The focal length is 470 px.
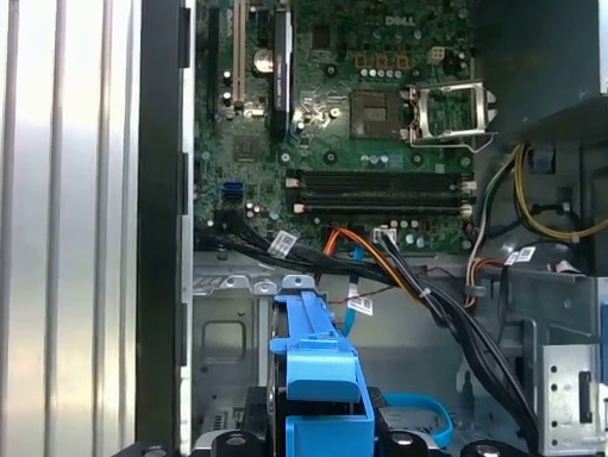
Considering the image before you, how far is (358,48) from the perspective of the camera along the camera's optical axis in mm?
408

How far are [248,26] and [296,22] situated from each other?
0.142ft

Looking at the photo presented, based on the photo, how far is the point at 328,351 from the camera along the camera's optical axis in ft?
0.419

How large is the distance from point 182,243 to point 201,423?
19.6cm

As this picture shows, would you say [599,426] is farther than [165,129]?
Yes

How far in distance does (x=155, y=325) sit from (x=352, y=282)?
0.169 metres

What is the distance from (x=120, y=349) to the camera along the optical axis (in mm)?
392

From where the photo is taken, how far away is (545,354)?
26.3 cm

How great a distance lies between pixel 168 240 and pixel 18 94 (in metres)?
0.269

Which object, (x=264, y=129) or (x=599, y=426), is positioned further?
(x=264, y=129)

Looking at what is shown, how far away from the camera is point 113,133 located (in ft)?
1.307

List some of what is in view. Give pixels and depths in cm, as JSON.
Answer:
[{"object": "blue carrier", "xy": [328, 455], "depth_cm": 11.5}]

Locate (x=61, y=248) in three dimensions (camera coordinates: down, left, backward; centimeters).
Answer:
(1.7, 20.6, -38.8)

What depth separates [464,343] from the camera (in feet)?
1.055

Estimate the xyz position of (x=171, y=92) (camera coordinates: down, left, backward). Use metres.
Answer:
(-0.068, 0.066, -0.233)

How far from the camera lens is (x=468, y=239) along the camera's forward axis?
41.4cm

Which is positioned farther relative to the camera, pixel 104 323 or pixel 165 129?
pixel 104 323

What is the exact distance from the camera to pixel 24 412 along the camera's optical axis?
1.241ft
